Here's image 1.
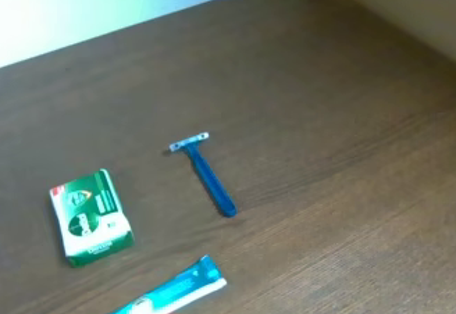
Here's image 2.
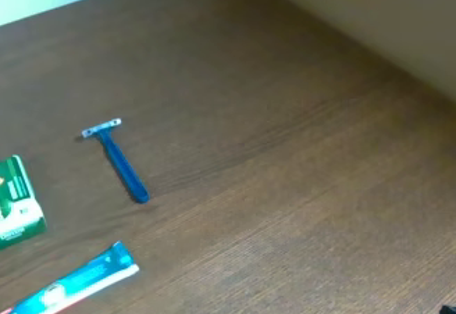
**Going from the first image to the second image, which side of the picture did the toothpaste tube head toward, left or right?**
Left.

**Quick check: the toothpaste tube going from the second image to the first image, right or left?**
Right.

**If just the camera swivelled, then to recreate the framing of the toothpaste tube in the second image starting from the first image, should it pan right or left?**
Right.

